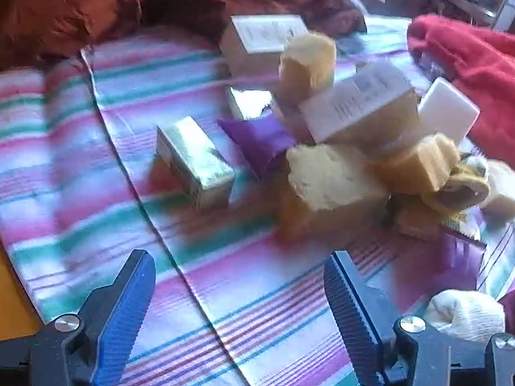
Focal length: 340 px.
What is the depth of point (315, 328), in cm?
20.6
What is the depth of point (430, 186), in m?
0.236
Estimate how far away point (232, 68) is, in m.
0.382
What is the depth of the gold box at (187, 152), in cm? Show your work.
Actual size ~ 7.8 cm
Edges: (166, 124), (226, 204)
Size in pixels = sqrt((226 - 166)**2 + (204 - 124)**2) = 100 px
Depth = focal length * actual size / size in pixels = 340 * 7.8 / 100 = 26.5 cm
